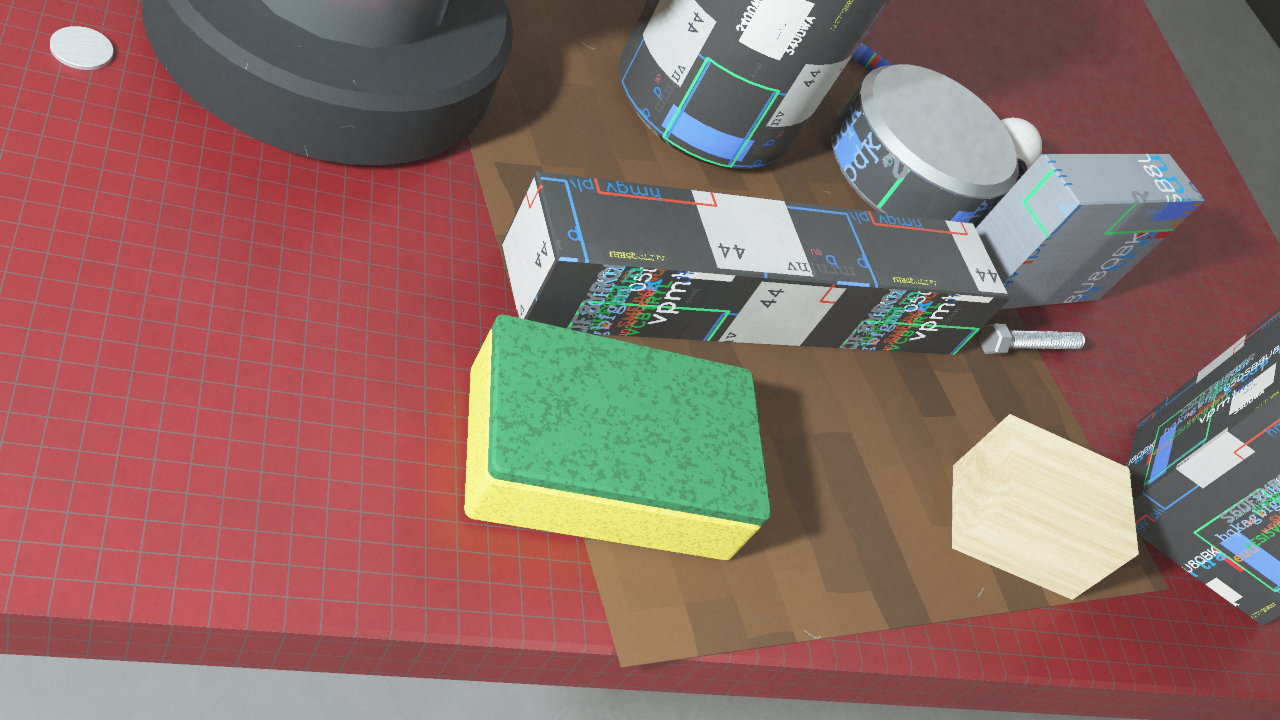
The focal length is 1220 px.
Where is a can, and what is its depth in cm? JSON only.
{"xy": [923, 146], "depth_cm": 54.2}
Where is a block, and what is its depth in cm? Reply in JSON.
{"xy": [1043, 508], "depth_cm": 42.9}
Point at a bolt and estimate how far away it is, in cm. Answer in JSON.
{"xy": [1013, 339], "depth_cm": 52.8}
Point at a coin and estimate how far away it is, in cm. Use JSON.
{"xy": [81, 48], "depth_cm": 42.6}
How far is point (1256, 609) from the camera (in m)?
0.490
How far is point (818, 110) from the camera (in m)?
0.590
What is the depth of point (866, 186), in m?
0.552
